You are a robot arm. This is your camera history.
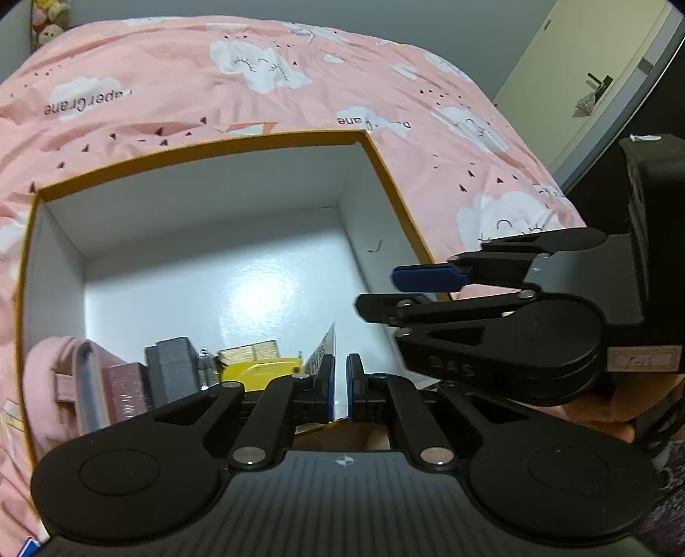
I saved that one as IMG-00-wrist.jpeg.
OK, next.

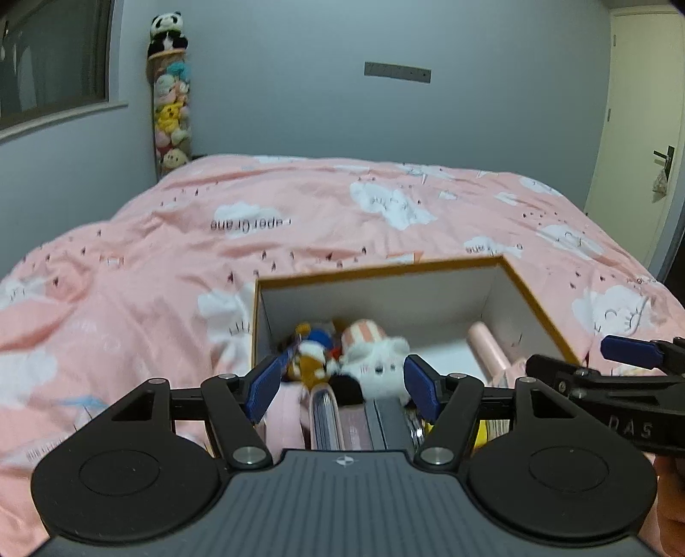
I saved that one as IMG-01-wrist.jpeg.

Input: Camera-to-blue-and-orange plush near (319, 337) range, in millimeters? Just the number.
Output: 354
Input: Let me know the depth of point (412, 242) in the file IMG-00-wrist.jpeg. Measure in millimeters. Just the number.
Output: 217
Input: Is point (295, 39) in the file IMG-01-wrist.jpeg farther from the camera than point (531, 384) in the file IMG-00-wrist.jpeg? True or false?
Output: true
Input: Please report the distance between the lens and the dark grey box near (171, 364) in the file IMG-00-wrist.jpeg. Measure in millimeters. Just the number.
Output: 168
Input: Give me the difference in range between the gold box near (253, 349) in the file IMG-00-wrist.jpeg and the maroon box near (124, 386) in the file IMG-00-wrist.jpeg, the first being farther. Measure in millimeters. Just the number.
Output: 61
